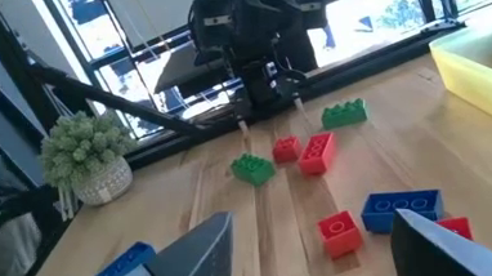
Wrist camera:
(1) What's the minimum gripper opening that fits around the red block at <339, 230>? Tell me briefly.
Solution: 3 centimetres, roughly.
(2) Which object lies further away from the lens, the red block at <339, 230> or the green block at <253, 169>? Answer in a sentence.
Solution: The green block is the more distant one.
(3) Could you tell me how far apart the blue block at <421, 200> and the red block at <339, 230> really are? Answer in a sentence.
Solution: They're about 8 centimetres apart.
